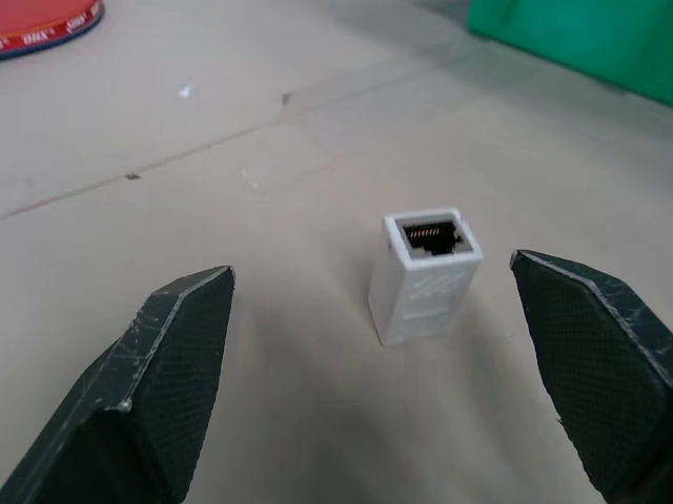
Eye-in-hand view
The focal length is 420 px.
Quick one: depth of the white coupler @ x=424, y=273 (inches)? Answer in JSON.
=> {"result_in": 3.7}
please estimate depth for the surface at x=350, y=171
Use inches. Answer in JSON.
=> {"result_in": 6.8}
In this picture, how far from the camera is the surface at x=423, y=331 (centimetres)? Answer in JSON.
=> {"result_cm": 11.5}
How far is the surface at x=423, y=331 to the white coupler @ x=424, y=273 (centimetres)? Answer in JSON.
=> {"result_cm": 2.7}
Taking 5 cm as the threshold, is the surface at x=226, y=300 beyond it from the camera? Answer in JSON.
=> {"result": true}
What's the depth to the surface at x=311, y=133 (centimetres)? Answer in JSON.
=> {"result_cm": 19.1}
